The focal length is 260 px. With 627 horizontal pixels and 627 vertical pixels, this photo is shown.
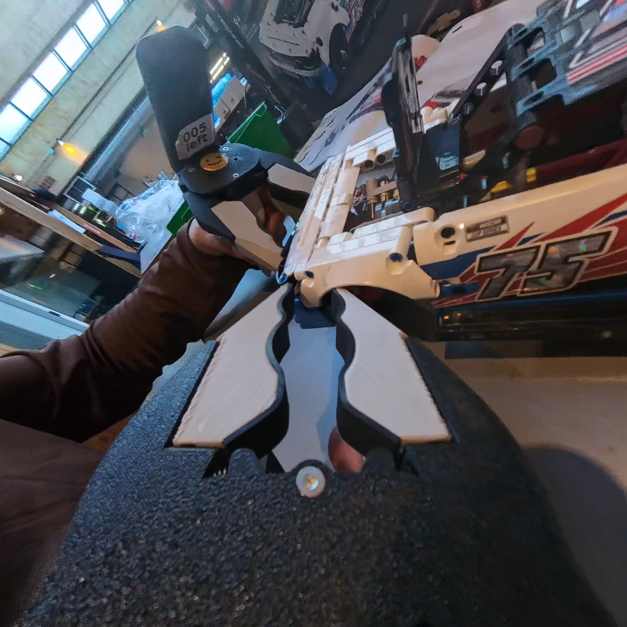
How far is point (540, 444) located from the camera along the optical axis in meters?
0.10

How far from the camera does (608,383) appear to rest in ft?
0.32

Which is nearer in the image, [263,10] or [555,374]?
[555,374]

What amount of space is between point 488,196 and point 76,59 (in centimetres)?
748.2

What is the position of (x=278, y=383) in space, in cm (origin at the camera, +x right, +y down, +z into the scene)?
(-1.0, 2.1, 7.8)

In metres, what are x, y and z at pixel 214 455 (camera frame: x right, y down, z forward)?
(-0.023, 0.032, 0.060)

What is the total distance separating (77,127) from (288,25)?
6.88m

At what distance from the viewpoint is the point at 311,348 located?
0.22 metres

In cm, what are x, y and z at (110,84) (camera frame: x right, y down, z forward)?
(-375.4, -423.1, 486.6)

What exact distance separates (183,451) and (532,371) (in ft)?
0.45

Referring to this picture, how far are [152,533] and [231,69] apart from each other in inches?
221.56

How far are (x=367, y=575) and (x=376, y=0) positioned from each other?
53.9 cm

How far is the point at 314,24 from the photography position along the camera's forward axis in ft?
1.34

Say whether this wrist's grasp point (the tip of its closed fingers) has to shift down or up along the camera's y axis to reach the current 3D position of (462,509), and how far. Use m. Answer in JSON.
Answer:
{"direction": "down", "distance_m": 0.050}

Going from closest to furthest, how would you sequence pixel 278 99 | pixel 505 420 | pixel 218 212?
pixel 505 420 → pixel 218 212 → pixel 278 99

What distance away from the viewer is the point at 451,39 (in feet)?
0.95

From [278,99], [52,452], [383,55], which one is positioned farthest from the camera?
[278,99]

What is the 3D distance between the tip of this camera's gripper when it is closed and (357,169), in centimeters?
8.2

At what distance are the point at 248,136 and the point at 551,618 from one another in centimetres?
61.3

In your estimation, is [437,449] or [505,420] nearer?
[437,449]

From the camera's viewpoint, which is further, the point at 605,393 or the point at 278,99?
the point at 278,99

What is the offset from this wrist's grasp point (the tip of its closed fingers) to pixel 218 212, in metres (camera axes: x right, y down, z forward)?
(-0.078, -0.070, 0.066)

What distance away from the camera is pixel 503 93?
4.13 inches

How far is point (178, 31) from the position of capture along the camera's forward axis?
0.17 metres

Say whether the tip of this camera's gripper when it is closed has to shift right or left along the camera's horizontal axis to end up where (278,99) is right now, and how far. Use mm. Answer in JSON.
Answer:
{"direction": "left", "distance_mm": 78}

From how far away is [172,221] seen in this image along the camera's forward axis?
2.056ft

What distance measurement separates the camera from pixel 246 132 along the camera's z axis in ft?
1.61
